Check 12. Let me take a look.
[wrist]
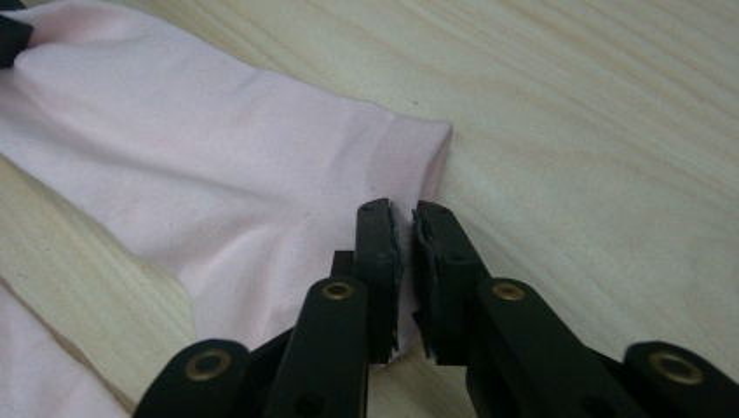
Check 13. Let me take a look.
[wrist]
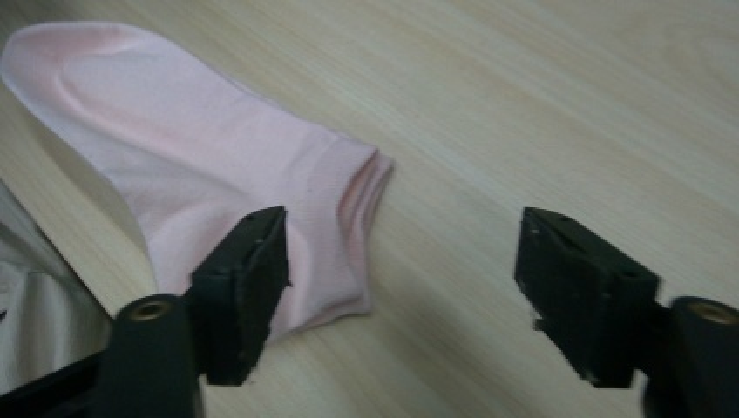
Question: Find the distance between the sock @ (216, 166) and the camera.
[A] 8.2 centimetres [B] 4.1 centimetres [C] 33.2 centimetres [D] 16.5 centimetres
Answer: D

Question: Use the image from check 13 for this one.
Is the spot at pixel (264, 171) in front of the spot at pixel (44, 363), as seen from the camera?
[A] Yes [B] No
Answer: A

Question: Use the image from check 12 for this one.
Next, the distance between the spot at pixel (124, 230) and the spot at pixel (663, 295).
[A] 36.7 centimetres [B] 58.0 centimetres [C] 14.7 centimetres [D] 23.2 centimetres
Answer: C

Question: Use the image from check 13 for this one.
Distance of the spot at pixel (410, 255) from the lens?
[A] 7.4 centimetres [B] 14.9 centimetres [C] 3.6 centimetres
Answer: B

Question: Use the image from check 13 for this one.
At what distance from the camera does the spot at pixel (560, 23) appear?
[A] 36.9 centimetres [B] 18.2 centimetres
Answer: B

